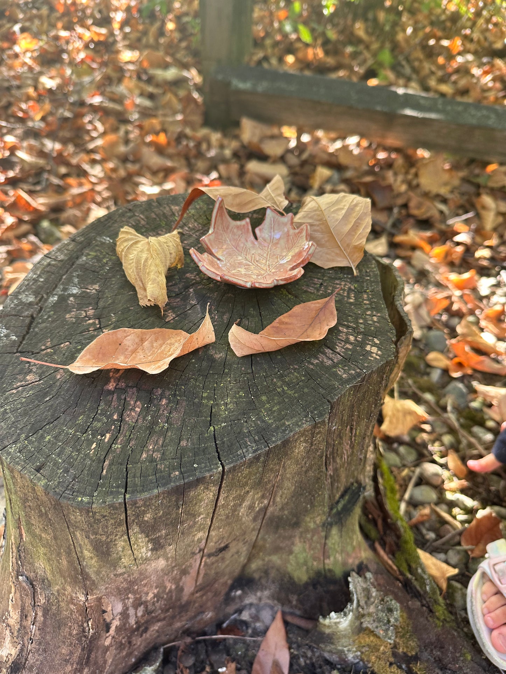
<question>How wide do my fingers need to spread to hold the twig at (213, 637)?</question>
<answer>4 mm</answer>
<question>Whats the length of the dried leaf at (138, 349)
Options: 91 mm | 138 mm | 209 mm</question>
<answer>138 mm</answer>
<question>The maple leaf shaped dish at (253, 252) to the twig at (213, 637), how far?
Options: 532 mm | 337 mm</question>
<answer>337 mm</answer>
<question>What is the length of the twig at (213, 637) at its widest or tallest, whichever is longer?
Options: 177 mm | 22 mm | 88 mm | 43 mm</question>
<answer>88 mm</answer>
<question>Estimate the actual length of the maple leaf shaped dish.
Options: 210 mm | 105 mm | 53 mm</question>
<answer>105 mm</answer>
